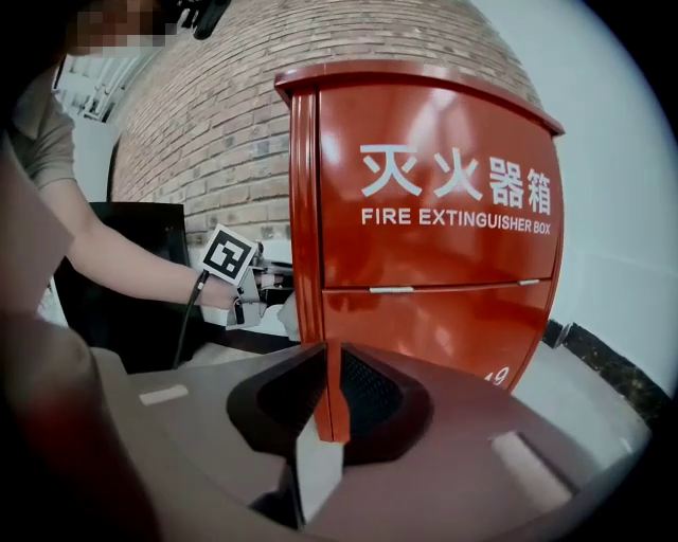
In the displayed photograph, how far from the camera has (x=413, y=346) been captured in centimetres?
13.8

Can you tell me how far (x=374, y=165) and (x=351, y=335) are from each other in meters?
0.15

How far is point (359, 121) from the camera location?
0.10 m

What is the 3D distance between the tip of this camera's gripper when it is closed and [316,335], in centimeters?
4.3

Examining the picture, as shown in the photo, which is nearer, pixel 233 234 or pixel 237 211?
pixel 233 234

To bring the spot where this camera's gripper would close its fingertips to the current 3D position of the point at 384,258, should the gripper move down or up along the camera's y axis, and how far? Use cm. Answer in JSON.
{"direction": "up", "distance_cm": 5.9}

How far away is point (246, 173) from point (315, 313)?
1.514 ft

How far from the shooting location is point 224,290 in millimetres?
205

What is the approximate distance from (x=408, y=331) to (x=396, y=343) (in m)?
0.02

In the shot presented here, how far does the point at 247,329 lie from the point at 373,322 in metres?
0.44

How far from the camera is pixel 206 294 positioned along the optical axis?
190 millimetres

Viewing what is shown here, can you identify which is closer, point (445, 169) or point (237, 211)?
point (445, 169)

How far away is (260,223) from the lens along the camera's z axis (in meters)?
0.41

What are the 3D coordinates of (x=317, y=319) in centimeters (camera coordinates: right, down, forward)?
(-1.8, 4.9, 14.3)

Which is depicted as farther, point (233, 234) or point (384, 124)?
point (233, 234)

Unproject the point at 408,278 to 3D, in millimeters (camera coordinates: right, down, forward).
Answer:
(60, 11, 126)

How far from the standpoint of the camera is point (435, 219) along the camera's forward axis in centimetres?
11.3

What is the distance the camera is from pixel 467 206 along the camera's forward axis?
106 mm

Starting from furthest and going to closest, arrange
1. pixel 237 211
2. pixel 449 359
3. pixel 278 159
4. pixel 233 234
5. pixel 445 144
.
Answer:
pixel 237 211, pixel 278 159, pixel 233 234, pixel 449 359, pixel 445 144

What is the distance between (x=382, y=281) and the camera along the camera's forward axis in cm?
13.0

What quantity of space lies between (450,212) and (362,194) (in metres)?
0.07

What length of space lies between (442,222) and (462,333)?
4.47 inches

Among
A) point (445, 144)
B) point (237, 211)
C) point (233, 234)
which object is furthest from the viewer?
point (237, 211)

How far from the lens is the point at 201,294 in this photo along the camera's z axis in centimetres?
18.6

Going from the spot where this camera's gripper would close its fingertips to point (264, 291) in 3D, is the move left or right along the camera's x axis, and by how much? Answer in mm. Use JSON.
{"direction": "left", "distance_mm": 109}

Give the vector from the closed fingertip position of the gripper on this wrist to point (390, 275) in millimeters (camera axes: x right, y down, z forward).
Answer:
(52, -45, 21)

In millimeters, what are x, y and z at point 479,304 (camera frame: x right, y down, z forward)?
(139, 37, 122)
